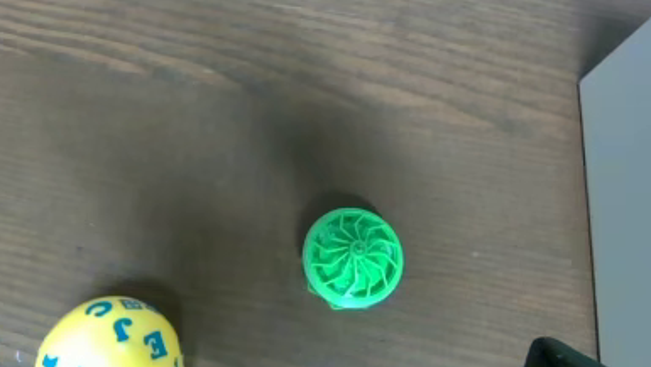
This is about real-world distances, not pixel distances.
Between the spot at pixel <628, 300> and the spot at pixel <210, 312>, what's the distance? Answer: 213mm
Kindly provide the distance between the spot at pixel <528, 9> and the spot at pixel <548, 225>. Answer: 157mm
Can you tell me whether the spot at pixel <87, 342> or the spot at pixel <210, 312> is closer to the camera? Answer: the spot at pixel <87, 342>
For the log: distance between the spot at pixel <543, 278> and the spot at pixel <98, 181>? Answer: 259mm
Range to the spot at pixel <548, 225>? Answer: 341mm
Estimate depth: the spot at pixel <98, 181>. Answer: 303mm
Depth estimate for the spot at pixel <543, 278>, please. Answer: 328mm
